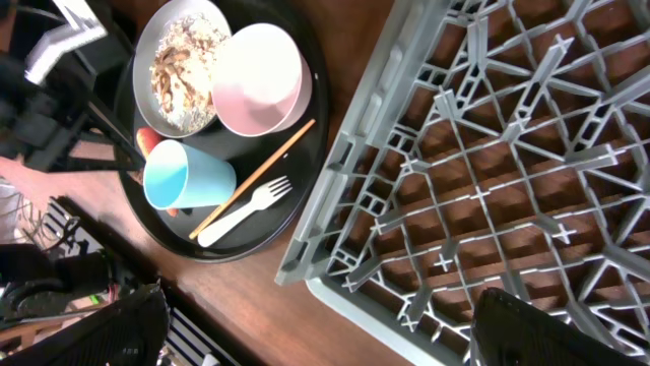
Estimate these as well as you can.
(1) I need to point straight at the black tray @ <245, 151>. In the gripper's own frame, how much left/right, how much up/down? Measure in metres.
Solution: Left: 0.101 metres, then down: 0.070 metres
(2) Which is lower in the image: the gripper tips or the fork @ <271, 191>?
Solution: The gripper tips
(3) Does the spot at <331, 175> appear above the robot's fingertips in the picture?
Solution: Yes
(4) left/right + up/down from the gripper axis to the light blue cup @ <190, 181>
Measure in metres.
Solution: Left: 0.140 metres, then down: 0.071 metres
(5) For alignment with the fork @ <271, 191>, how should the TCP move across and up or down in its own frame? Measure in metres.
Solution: Left: 0.063 metres, then down: 0.103 metres
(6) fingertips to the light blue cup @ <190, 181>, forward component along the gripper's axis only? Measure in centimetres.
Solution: ~24.1 centimetres
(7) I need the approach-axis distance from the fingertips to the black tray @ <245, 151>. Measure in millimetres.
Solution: ~330 millimetres
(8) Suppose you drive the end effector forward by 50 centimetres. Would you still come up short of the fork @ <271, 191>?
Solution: No
